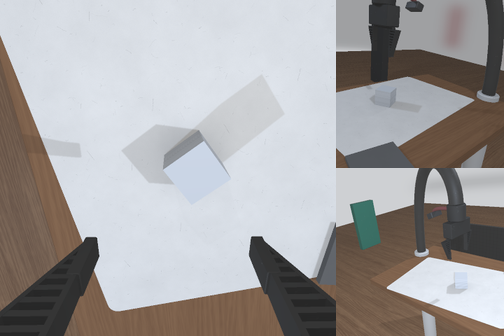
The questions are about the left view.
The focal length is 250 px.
What's the distance to the spot at x=125, y=264 from the camera position?
15.0 inches

What's the distance to the cube near x=194, y=168 from the camera position?
10.6 inches

What's the distance to the spot at x=301, y=264 from the camera position?
14.9 inches

What's the distance to the spot at x=306, y=27 from the camera position?
10.6 inches

What's the distance to the spot at x=159, y=255 from the camera position?
14.8 inches

